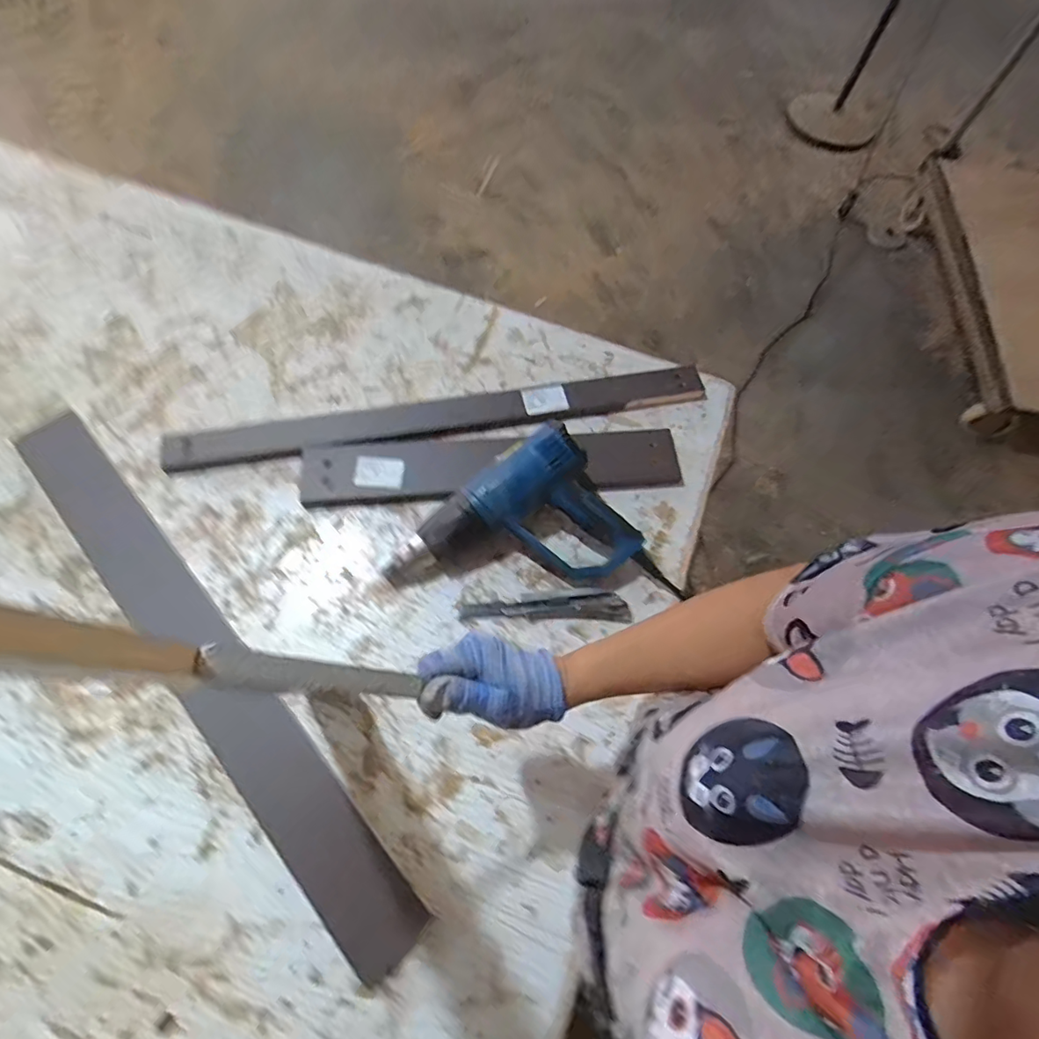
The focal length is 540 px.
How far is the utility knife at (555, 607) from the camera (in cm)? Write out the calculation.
Edge pixels: (459, 607), (629, 608)
Actual span across the view ~ 20.9 cm
Span in the image = sqrt((629 - 459)**2 + (608 - 607)**2) = 170 px
Depth = focal length * actual span / span in the image = 540 * 20.9 / 170 = 66.4 cm
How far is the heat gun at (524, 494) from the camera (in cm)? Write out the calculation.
Edge pixels: (397, 550), (641, 550)
Actual span across the view ~ 29.4 cm
Span in the image = 641 - 397 = 244 px
Depth = focal length * actual span / span in the image = 540 * 29.4 / 244 = 65.1 cm
